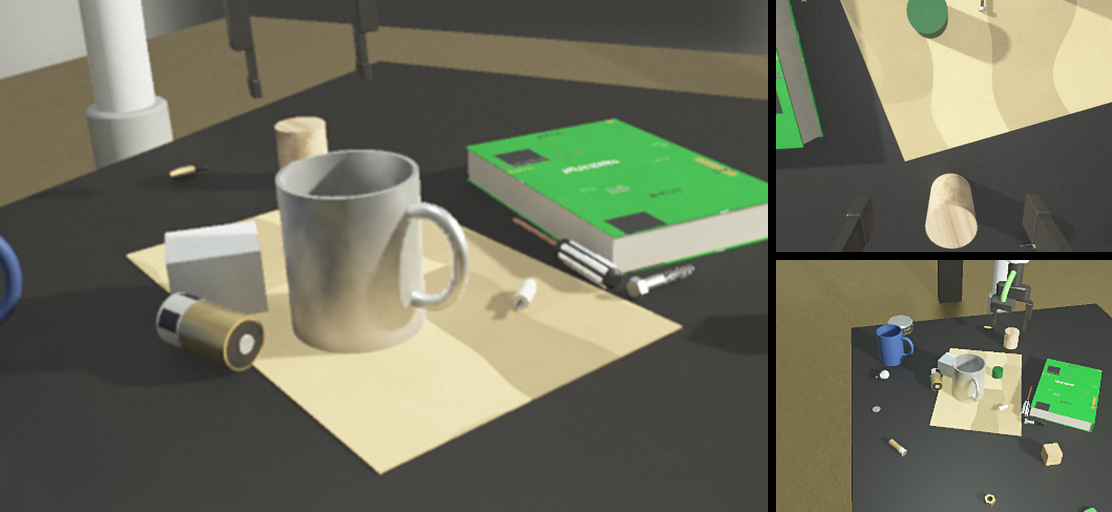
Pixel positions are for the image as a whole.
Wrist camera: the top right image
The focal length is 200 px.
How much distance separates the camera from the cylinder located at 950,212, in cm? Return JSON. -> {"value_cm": 16.7}
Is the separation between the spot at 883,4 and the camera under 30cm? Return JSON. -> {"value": true}
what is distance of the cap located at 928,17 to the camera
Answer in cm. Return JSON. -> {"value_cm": 15.3}
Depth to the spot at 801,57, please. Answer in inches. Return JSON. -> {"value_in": 7.4}
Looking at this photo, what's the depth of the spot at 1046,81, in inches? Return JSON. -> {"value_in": 7.4}
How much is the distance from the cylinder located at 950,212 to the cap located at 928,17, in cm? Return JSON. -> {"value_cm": 15.6}
